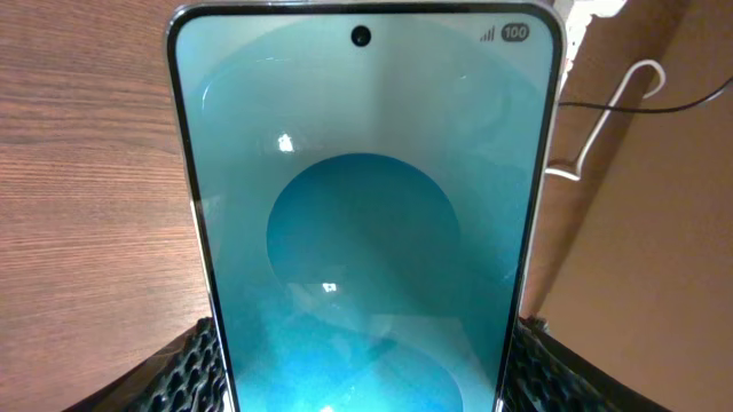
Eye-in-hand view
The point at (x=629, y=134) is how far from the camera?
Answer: approximately 0.768 m
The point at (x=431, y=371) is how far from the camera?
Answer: approximately 0.090 m
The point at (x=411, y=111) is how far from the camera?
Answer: approximately 0.069 m
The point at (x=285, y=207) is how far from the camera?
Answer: approximately 0.076 m
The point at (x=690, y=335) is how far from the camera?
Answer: approximately 0.696 m
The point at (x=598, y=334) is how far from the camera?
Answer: approximately 0.815 m
